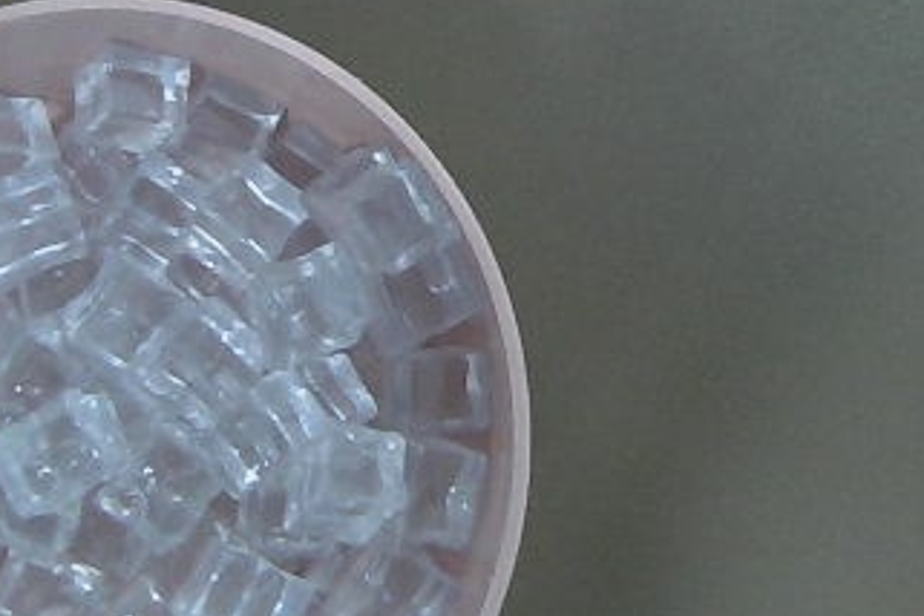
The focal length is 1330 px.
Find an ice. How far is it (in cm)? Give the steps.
Location: (133, 87)
Opposite edges: (76, 88), (181, 107)
Apparent span = √((181 - 76)² + (107 - 88)²) = 107 px
Real span ≈ 2.6 cm
Distance = focal length · real span / apparent span = 1330 · 2.6 / 107 = 32.3 cm
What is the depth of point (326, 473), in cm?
32.7
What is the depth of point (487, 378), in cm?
31.4
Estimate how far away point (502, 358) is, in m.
0.295
